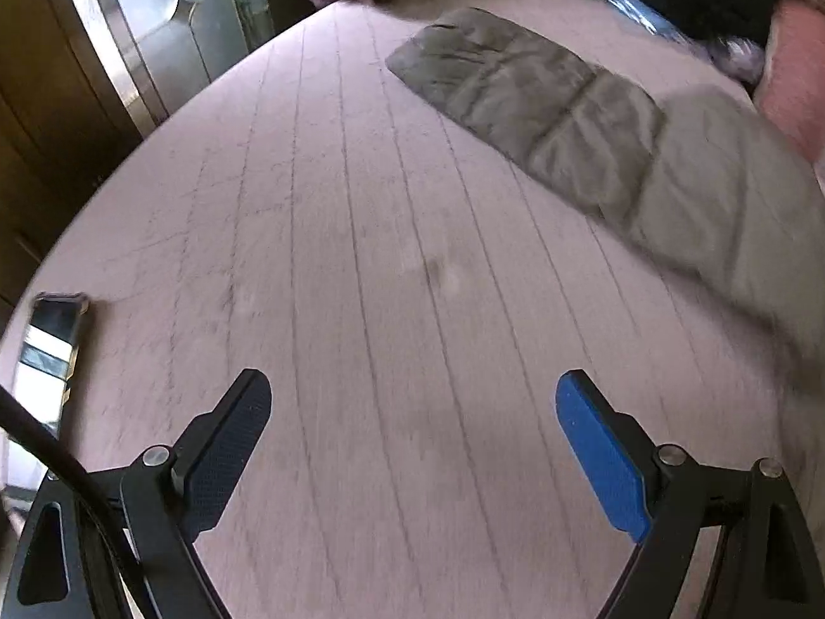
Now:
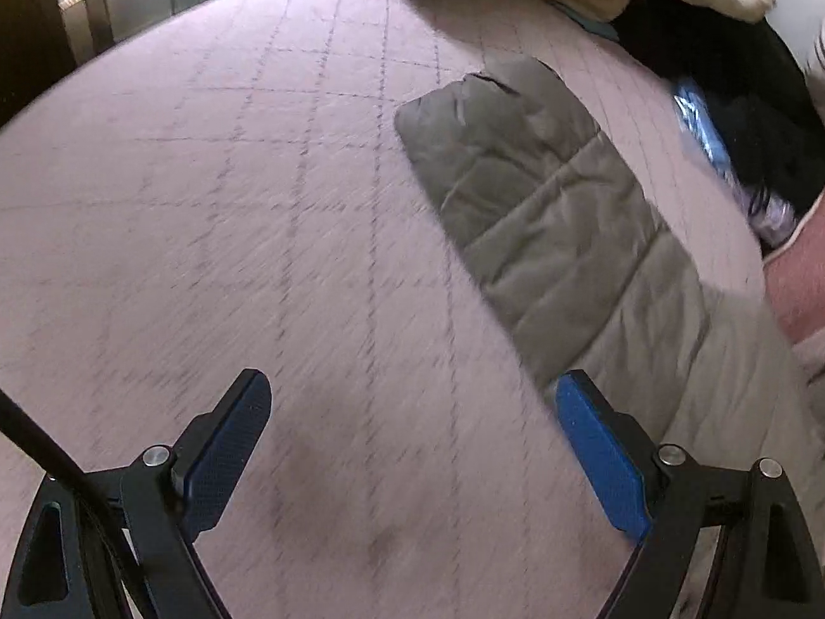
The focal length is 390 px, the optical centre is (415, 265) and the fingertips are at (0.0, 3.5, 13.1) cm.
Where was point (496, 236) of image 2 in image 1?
[463, 93]
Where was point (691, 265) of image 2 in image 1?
[637, 87]
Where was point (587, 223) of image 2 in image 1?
[526, 76]
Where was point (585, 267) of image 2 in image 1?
[529, 94]
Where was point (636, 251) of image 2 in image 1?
[574, 83]
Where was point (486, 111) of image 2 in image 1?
[436, 39]
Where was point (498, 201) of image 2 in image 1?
[458, 77]
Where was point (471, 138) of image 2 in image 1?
[428, 53]
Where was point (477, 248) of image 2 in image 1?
[453, 104]
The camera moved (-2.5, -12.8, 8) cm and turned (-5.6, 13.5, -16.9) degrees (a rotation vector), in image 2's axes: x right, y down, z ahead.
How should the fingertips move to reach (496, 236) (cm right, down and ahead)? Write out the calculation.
In image 1: (463, 93)
Lens distortion: too large to triangulate
Depth ≈ 17.0 cm
Right of the camera = (x - centre x) * depth / focal length = (496 - 415) * 17.0 / 390 = 3.5 cm
Down from the camera = (y - centre y) * depth / focal length = (236 - 265) * 17.0 / 390 = -1.3 cm
Offset = (right, down, depth) - fingertips = (3.5, -1.3, 17.0) - (0.0, 3.5, 13.1) = (3.5, -4.8, 3.9) cm
Between the fingers? no
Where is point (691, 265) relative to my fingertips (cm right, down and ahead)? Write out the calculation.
In image 1: (637, 87)
Lens distortion: too large to triangulate
Depth ≈ 21.9 cm
Right of the camera ≈ 19.0 cm
Down from the camera ≈ 0.0 cm
Offset = (right, down, depth) - fingertips = (19.0, 0.0, 21.9) - (0.0, 3.5, 13.1) = (19.0, -3.5, 8.8) cm
Between the fingers? no
